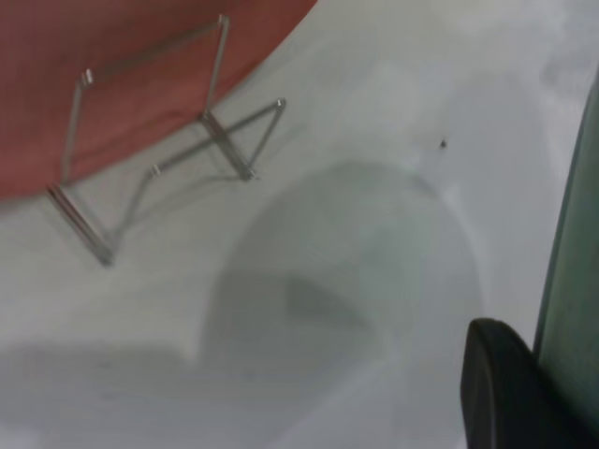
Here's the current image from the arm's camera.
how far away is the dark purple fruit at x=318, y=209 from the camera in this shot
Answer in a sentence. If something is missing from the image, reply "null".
null

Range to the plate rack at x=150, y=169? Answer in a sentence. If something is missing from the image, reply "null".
The depth is 11.5 inches.

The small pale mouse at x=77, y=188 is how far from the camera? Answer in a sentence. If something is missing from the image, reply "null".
null

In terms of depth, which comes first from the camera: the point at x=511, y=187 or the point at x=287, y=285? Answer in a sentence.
That would be the point at x=287, y=285.

